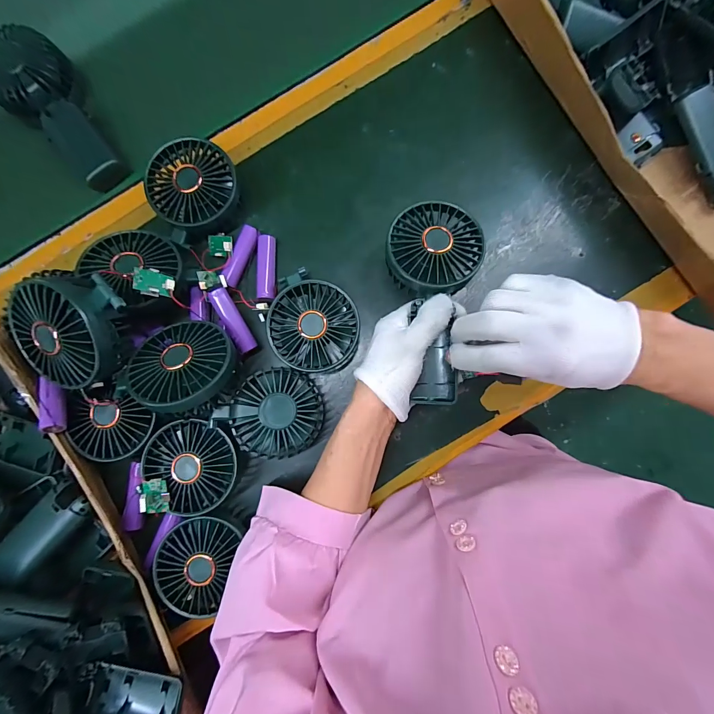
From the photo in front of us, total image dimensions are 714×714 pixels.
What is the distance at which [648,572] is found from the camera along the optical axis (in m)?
0.192

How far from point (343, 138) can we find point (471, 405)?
12.73 inches

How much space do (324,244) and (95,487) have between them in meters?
0.322

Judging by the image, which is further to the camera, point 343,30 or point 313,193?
point 343,30

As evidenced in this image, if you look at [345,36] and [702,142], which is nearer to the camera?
[702,142]

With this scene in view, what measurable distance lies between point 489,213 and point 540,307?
18.5 centimetres

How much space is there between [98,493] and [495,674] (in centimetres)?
33.7

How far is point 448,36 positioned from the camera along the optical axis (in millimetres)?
384

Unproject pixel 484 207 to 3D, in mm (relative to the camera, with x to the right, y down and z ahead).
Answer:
(140, -164, 374)

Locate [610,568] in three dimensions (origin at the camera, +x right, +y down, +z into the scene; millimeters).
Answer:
(150, 125, 200)

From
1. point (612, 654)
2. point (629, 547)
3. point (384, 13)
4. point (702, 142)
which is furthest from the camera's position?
point (384, 13)

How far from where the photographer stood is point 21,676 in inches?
10.45

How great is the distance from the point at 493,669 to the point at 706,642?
0.104 meters

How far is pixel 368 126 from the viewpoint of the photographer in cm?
37.8

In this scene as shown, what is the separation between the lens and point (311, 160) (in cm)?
37.9

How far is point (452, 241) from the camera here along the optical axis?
0.993 feet

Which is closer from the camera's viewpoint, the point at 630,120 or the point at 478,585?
the point at 478,585

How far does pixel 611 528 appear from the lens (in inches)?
8.45

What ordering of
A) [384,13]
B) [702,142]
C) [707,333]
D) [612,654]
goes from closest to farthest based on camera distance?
[612,654]
[707,333]
[702,142]
[384,13]

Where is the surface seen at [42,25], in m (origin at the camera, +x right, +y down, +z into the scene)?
(-0.489, -0.516, 0.535)

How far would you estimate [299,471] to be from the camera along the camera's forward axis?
1.182 ft

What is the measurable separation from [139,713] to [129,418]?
0.248 m

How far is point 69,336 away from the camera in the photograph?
10.45 inches
